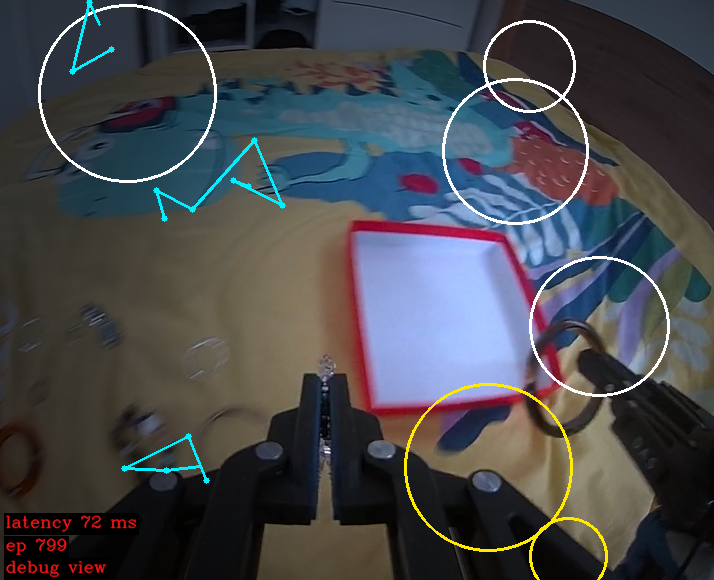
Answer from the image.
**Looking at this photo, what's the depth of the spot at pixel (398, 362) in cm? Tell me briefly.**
It's 31.2 centimeters away.

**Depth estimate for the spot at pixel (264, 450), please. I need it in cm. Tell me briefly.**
The camera is 7.4 centimeters from the spot at pixel (264, 450).

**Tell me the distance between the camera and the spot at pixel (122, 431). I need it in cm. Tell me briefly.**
21.9 centimeters or so.

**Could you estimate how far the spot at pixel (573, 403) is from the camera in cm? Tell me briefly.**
30.0 centimeters.

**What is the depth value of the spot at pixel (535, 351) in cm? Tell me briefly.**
Around 18.4 centimeters.

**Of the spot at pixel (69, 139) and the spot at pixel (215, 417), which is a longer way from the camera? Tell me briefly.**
The spot at pixel (69, 139), by depth.

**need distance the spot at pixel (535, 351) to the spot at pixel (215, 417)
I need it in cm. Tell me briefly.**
24.4 centimeters or so.

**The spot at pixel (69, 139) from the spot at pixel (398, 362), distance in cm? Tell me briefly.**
I'd say 77.0 centimeters.

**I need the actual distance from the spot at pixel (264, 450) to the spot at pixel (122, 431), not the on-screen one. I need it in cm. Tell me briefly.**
Roughly 23.9 centimeters in a straight line.

